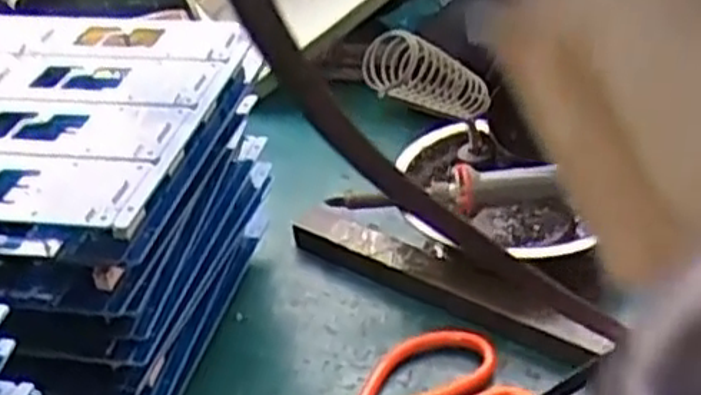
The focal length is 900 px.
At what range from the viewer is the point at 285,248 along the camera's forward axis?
19.50 inches

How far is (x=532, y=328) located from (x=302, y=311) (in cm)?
11.6

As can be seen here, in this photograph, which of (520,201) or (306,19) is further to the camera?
(306,19)

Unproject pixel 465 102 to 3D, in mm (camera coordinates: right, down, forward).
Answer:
(59, -49, 457)

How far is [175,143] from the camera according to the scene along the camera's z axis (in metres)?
0.344

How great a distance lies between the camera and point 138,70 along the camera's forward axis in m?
0.389

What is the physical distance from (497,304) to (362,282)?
74 mm

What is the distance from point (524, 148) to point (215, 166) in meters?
0.172

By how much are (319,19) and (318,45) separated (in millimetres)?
47

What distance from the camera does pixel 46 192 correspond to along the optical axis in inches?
12.63

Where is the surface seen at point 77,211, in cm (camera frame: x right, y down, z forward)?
(-9.2, 0.5, 31.1)

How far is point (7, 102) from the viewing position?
376 millimetres

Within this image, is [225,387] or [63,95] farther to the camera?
[225,387]

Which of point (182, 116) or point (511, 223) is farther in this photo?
point (511, 223)

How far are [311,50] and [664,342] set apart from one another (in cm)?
29.6

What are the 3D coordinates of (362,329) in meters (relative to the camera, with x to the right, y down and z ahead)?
(0.006, 0.065, 0.441)

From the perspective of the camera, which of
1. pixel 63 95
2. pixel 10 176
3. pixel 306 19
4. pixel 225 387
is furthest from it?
pixel 306 19

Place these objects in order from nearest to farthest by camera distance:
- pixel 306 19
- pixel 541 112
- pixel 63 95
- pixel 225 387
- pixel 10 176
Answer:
pixel 10 176 → pixel 63 95 → pixel 225 387 → pixel 541 112 → pixel 306 19

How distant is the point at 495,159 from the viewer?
1.561 ft

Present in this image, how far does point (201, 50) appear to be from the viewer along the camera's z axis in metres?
0.403

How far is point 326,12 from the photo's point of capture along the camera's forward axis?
634mm

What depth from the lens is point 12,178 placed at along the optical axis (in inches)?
13.05

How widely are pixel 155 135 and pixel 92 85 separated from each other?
54mm
